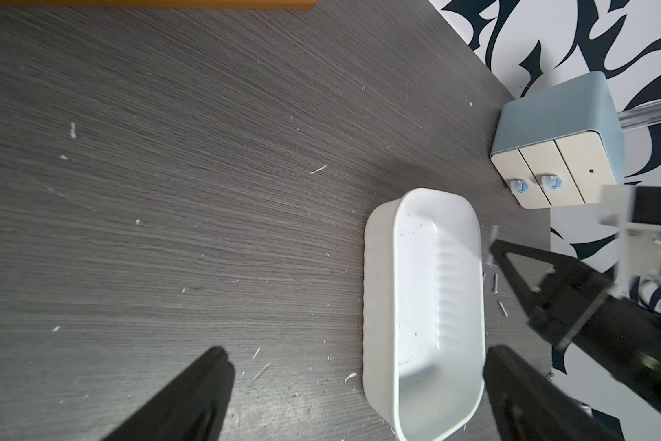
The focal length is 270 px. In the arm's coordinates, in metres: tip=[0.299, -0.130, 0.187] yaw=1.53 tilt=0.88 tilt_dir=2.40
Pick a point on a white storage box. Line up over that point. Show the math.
White storage box: at (423, 307)
Spot straight below the gripper: (224, 303)
Gap right in the image ~ 0.251 m
Gap up in the image ~ -0.028 m
Image right, in the arm's axes = (cos(yaw), sin(yaw)) = (cos(1.53), sin(1.53)) = (0.041, 0.999)
Image up, in the arm's axes = (-sin(yaw), cos(yaw)) = (-0.999, 0.041)
Move = gap right * image right + gap up * image up = 0.251 * (0.041, 0.999) + (-0.028) * (-0.999, 0.041) = (0.038, 0.250) m
New position = tip + move = (0.299, -0.130) + (0.038, 0.250) = (0.337, 0.120) m
Length of the move = sqrt(0.038**2 + 0.250**2) = 0.253 m
Already lined up (within 0.02 m)? 0.253 >= 0.02, so no
